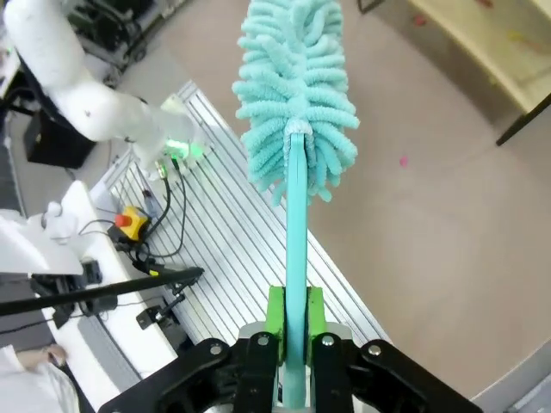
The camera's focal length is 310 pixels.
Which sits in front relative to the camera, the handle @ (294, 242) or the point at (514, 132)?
That would be the handle @ (294, 242).
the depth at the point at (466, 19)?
35.3 cm, roughly.
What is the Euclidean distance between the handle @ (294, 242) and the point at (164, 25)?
My estimate is 238.5 cm.
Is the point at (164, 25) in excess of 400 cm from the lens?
no
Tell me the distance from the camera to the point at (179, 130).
80.9 cm from the camera.
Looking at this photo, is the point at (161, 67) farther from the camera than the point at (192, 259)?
yes
